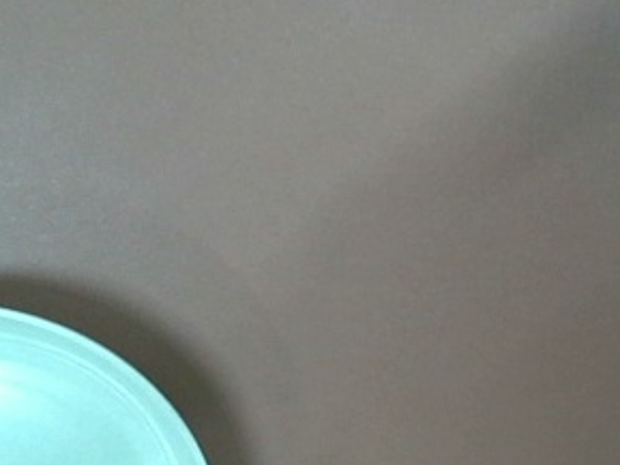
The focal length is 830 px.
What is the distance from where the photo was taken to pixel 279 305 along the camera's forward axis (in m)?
0.351

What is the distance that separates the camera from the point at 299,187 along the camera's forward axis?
13.49 inches

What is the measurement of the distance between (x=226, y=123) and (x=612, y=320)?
185 millimetres

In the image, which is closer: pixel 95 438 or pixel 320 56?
pixel 320 56

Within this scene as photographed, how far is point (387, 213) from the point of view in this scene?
0.345m

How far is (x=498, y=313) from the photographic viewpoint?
352 mm

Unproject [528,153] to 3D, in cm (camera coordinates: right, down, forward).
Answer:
(9.1, -3.3, 34.1)

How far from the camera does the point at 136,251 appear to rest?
1.138 ft

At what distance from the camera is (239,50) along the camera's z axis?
33.4 centimetres

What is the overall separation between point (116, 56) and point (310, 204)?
0.093 meters

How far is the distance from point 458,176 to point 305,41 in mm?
82

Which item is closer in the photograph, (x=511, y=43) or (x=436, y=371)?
(x=511, y=43)

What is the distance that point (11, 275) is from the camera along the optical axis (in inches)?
13.72

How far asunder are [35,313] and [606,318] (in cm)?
24.1

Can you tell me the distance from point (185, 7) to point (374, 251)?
0.121m

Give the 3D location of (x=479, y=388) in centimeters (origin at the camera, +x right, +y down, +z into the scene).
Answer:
(7.5, 6.9, 35.7)

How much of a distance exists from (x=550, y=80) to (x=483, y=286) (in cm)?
9.0

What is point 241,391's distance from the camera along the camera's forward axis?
35.7 cm

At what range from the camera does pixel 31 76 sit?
13.20 inches

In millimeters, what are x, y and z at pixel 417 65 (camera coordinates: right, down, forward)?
(44, -67, 334)
